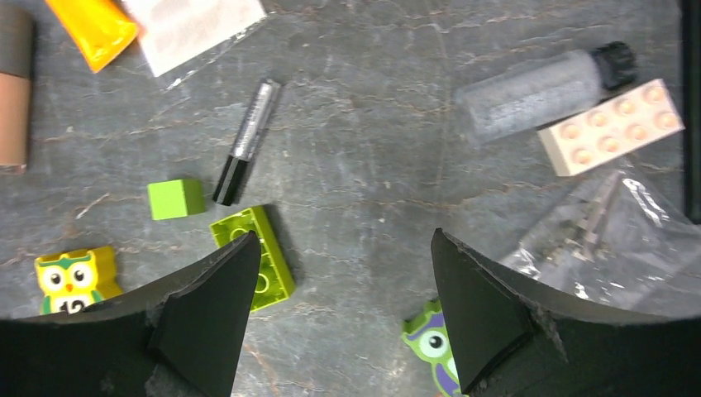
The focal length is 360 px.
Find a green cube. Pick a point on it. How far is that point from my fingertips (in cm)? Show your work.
Where the fingertips would meet: pixel (344, 240), depth ≈ 15.0 cm
Green cube: pixel (176, 198), depth ≈ 23.3 cm
Forward = object depth - fingertip depth = 23.3 - 15.0 = 8.3 cm
Right of the fingertips ≈ -11.1 cm
Down from the fingertips ≈ -1.8 cm
Distance = √(forward² + right² + down²) = √(8.3² + (-11.1)² + (-1.8)²) = 14.0 cm
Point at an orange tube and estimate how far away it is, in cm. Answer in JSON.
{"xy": [103, 31], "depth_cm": 24.4}
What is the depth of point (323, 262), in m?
0.248
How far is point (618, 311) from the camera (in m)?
0.070
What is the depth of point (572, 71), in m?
0.191
